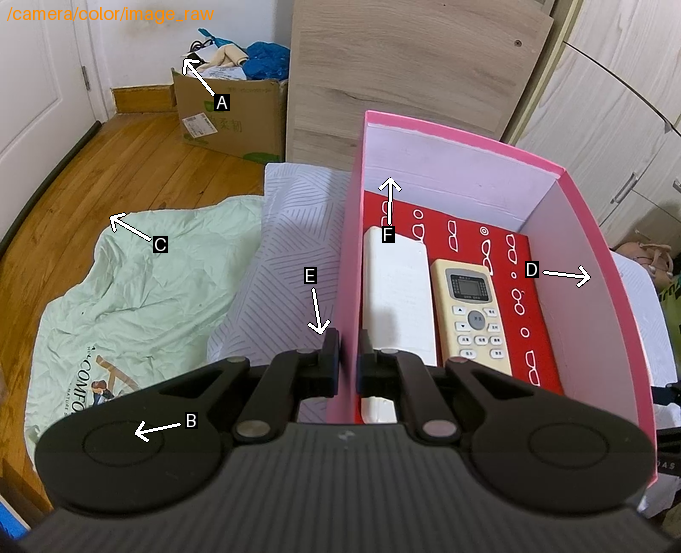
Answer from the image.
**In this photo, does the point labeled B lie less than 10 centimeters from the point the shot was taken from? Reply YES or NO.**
YES

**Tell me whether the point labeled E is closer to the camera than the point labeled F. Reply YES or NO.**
YES

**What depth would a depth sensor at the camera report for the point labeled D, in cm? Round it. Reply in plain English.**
Its depth is about 21 centimeters.

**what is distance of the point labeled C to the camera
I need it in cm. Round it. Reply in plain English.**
About 69 centimeters from the camera.

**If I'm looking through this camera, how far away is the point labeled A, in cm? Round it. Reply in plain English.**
It's about 72 centimeters away.

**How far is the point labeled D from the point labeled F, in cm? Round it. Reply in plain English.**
Estimated: 20 centimeters.

